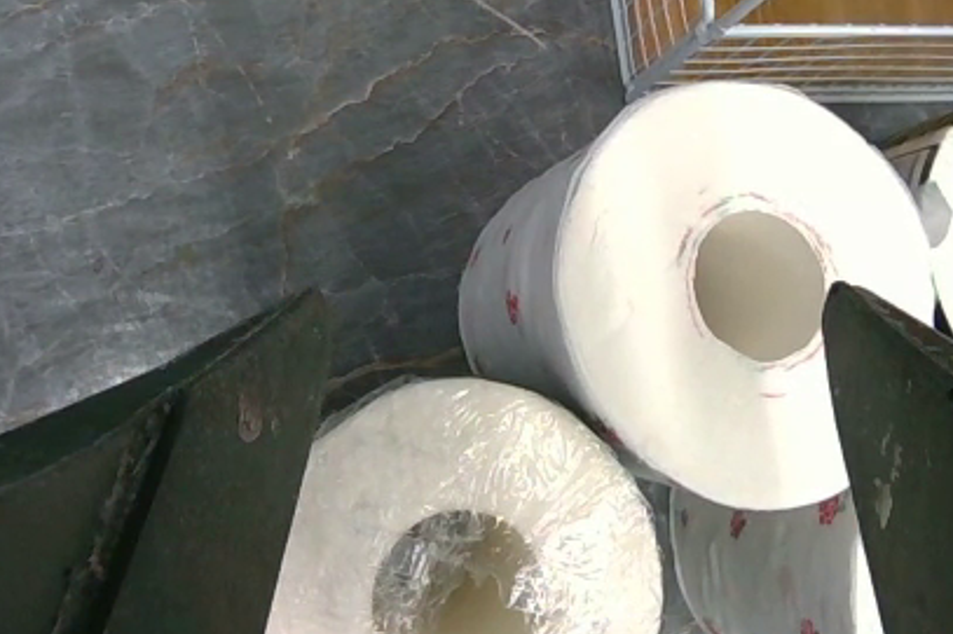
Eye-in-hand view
The gap from the gripper tips to the patterned roll located at (x=724, y=270) is around 9.2 cm.
To grasp the plastic-wrapped roll located at (x=457, y=574), the jaws have to slide left.
